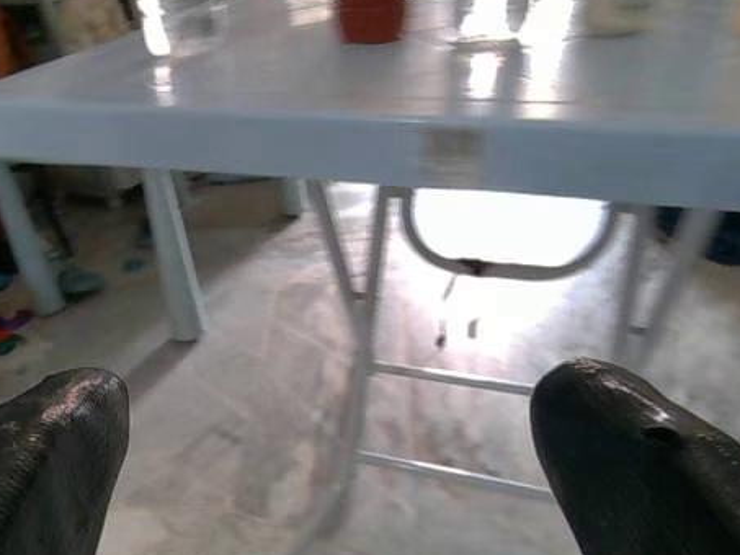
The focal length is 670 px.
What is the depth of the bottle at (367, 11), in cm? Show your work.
True size ≈ 5.2 cm
Edge pixels: (337, 11), (404, 11)
Size in the image = 404 - 337 = 67 px
Depth = focal length * true size / size in the image = 670 * 5.2 / 67 = 52.0 cm
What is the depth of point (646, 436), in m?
0.075
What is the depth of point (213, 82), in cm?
46.0
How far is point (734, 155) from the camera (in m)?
0.319
